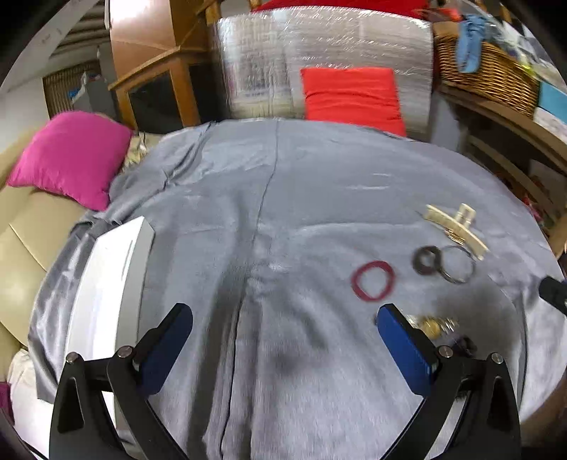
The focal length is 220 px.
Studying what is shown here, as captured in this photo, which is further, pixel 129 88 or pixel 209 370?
pixel 129 88

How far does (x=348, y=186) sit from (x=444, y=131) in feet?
3.014

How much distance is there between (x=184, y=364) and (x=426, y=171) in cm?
60.2

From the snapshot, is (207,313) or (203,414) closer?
(203,414)

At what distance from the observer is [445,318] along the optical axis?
0.190 meters

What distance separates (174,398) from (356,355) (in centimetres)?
19.8

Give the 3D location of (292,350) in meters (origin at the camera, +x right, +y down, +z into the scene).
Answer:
(0.009, 0.109, 0.200)

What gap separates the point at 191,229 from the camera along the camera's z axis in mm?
359

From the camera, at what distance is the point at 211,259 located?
304mm

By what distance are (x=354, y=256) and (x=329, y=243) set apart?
0.041 meters

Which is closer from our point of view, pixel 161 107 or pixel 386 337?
pixel 386 337

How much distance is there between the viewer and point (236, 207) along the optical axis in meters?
0.391

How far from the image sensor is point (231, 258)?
30.1 cm

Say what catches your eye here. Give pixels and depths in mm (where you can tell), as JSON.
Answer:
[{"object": "maroon hair tie", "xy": [372, 280]}, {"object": "pink cushion", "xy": [71, 155]}, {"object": "white box", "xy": [106, 283], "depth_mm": 283}]

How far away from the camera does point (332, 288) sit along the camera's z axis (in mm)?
250

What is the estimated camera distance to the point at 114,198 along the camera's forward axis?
453mm

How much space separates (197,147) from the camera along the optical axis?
56.1 centimetres

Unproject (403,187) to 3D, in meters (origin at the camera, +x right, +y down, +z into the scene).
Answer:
(0.246, -0.114, 0.387)
